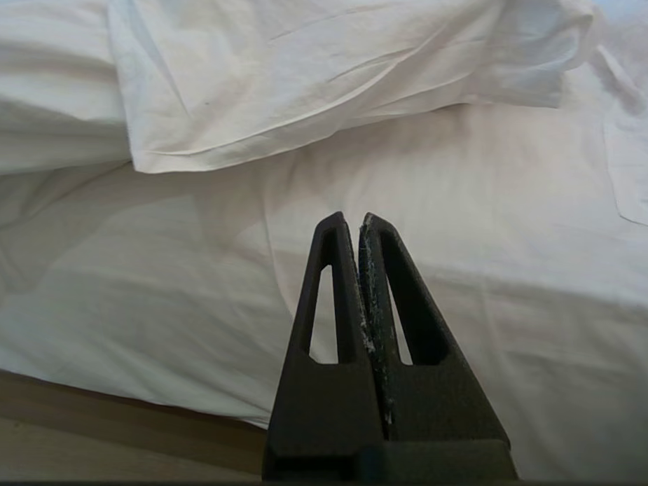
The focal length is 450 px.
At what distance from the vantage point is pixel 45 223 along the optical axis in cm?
41.9

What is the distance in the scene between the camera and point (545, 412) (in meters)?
0.357

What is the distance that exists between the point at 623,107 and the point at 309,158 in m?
0.357

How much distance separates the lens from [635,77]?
0.526 metres

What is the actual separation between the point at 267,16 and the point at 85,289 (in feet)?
0.993

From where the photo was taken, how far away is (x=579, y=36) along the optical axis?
13.26 inches

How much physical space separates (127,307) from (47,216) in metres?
0.111

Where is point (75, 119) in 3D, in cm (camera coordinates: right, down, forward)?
(-17.3, -8.6, 31.3)

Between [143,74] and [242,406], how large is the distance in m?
0.328

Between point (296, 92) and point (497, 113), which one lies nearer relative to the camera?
point (296, 92)

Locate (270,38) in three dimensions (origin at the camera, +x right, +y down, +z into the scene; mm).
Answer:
(-42, -157, 349)

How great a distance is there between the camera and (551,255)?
1.124ft

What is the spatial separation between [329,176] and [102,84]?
7.34 inches

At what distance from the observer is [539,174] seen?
0.398m

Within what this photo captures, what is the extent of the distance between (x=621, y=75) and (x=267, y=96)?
456 mm

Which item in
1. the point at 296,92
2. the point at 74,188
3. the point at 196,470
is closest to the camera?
the point at 296,92

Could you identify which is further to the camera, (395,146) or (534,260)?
(395,146)

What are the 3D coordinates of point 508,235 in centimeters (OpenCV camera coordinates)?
(14.5, -0.6, 35.4)

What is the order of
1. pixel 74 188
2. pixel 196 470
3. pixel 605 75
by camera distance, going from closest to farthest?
1. pixel 74 188
2. pixel 605 75
3. pixel 196 470

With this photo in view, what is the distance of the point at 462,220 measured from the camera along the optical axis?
36.4 cm

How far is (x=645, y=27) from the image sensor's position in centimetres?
59.4

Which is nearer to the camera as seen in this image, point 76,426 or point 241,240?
point 241,240

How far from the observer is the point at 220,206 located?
38.8 cm
